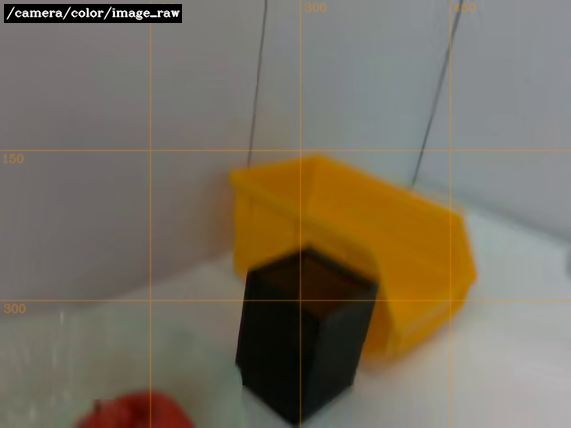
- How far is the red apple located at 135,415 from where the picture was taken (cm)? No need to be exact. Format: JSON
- {"answer_cm": 32}
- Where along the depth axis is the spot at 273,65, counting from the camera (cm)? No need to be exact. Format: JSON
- {"answer_cm": 57}
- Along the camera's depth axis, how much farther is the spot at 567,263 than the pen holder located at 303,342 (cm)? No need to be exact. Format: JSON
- {"answer_cm": 36}
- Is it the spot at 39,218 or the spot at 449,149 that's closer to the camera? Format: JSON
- {"answer": "spot at 39,218"}
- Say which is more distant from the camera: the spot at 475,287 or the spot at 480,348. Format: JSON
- {"answer": "spot at 475,287"}
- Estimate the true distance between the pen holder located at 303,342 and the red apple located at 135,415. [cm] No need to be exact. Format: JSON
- {"answer_cm": 12}
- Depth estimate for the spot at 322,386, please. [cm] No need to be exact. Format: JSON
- {"answer_cm": 40}
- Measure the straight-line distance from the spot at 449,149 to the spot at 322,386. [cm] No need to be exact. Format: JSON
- {"answer_cm": 57}
